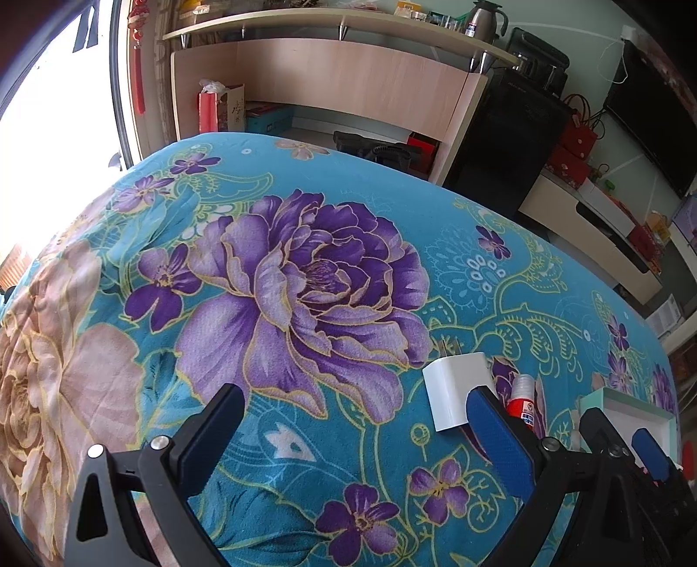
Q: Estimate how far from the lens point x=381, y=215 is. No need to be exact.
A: approximately 248 mm
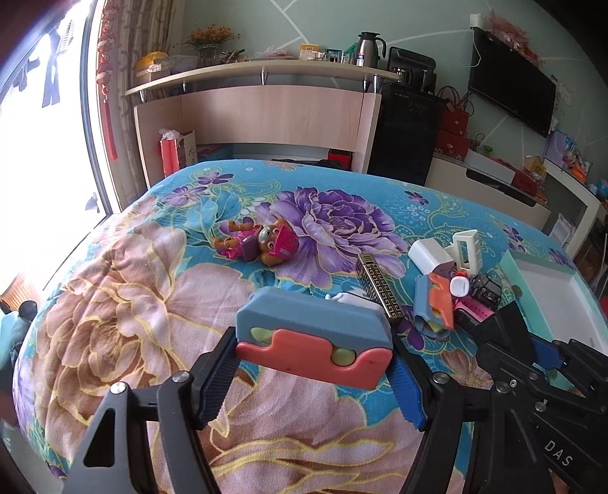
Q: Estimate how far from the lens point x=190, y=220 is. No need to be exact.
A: approximately 270 mm
